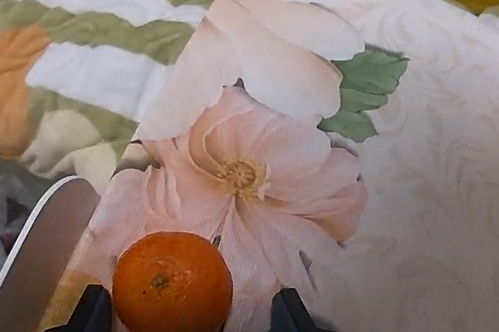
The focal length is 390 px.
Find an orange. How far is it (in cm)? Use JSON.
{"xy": [172, 288], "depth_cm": 10.2}
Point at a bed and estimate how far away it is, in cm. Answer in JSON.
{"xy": [480, 202], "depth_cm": 13.4}
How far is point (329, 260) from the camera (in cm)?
13.1
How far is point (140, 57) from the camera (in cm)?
40.5
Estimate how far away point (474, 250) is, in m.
0.13
